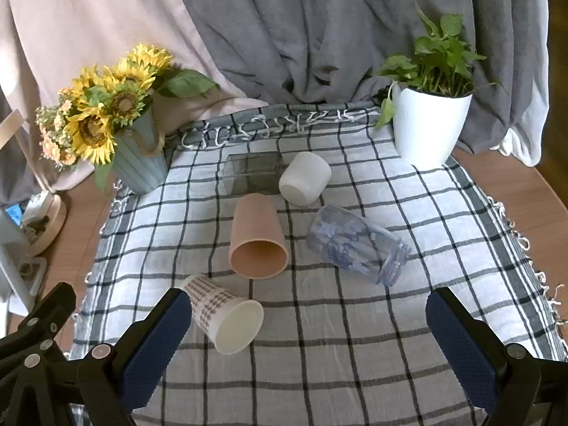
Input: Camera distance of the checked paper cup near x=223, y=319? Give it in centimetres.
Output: Approximately 26.7 cm
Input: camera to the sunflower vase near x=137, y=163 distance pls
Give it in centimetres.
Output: Approximately 45.5 cm
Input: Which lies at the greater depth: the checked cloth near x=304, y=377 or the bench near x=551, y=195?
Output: The bench
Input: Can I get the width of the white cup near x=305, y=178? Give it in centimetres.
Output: Approximately 6.4 cm
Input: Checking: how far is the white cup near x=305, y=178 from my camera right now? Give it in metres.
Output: Approximately 0.419 m
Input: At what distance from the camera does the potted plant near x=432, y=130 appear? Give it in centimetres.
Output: Approximately 42.3 cm
